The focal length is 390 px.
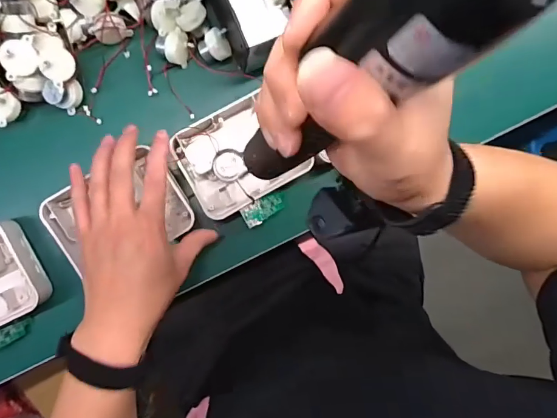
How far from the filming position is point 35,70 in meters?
0.371

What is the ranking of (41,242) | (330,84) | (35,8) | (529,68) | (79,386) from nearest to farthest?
(330,84), (79,386), (35,8), (41,242), (529,68)

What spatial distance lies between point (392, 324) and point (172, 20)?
0.407 meters

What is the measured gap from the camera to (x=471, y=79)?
1.964 ft

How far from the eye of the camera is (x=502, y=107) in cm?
57.4

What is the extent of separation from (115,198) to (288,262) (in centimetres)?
28.3

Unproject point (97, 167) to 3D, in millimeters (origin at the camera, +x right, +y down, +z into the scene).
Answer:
(-156, -35, 329)

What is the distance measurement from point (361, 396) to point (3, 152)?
1.472 feet

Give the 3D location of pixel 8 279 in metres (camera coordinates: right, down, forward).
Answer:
(-0.293, 0.076, 0.411)

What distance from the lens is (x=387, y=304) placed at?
48.6 cm

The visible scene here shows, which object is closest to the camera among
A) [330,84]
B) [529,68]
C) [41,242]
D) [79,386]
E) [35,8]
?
[330,84]

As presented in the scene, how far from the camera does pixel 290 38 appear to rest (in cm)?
15.3

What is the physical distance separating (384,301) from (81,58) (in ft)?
1.465

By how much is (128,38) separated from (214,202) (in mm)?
200

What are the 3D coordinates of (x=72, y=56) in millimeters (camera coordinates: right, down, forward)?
(-205, -152, 380)

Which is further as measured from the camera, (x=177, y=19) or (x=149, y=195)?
(x=177, y=19)

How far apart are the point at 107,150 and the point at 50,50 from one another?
5.25 inches

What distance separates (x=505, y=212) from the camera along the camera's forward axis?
274 millimetres

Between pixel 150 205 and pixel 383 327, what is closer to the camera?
pixel 150 205

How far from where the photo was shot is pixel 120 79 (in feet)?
1.360

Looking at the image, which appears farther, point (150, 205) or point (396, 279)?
point (396, 279)

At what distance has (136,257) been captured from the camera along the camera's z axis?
30.7cm

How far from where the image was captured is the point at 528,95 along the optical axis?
54.3 centimetres
